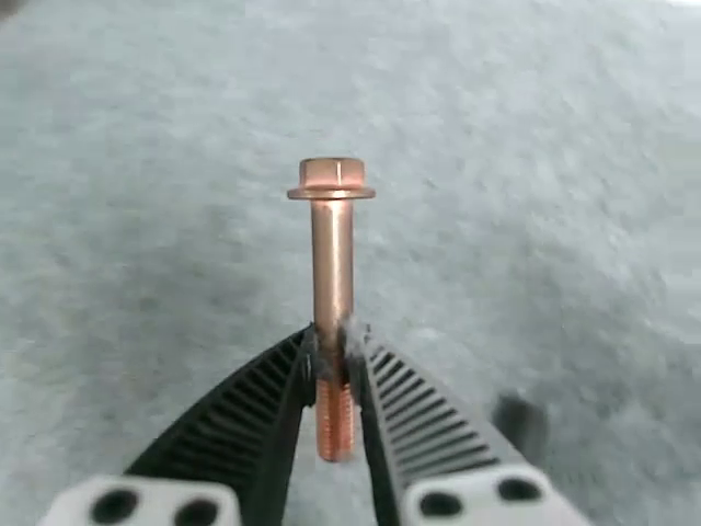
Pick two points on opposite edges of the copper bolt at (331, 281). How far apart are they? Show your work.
True size: about 8.1 cm
Edges: (331, 158), (331, 460)
Apparent size = 460 - 158 = 302 px
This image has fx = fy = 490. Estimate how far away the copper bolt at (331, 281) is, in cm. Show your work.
Distance from the camera = focal length * true size / apparent size = 490 * 8.1 / 302 = 13.1 cm
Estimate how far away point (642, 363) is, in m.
0.262
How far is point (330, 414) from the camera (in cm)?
13.0
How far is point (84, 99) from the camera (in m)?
0.381
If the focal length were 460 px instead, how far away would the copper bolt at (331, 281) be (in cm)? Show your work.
Distance from the camera = focal length * true size / apparent size = 460 * 8.1 / 302 = 12.3 cm
